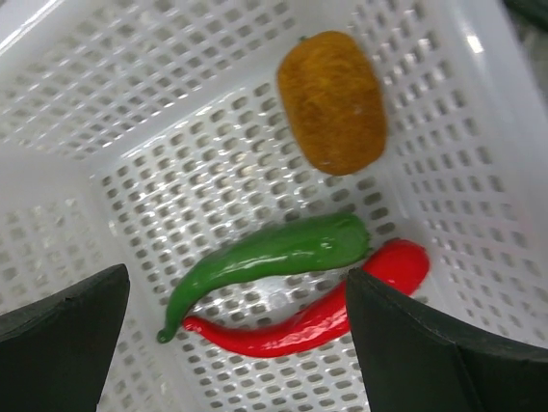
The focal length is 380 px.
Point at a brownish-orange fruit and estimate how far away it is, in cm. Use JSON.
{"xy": [328, 84], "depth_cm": 16.2}
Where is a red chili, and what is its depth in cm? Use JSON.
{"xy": [399, 264], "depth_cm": 19.7}
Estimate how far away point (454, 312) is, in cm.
21.4
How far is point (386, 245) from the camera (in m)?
0.20
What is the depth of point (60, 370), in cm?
9.7
